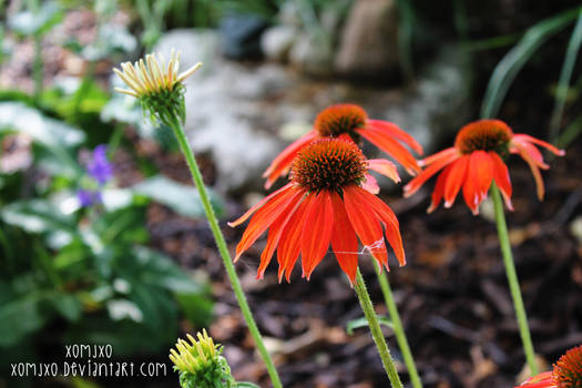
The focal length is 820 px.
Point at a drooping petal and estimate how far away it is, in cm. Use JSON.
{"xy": [344, 238], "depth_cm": 33.7}
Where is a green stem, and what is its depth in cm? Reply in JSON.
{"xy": [513, 277], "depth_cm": 40.0}
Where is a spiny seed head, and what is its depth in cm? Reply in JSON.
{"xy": [157, 85], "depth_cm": 35.1}
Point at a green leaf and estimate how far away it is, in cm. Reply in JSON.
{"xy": [177, 196], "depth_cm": 73.7}
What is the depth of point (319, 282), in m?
0.885
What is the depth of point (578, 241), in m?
0.805
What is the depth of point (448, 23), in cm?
118.9
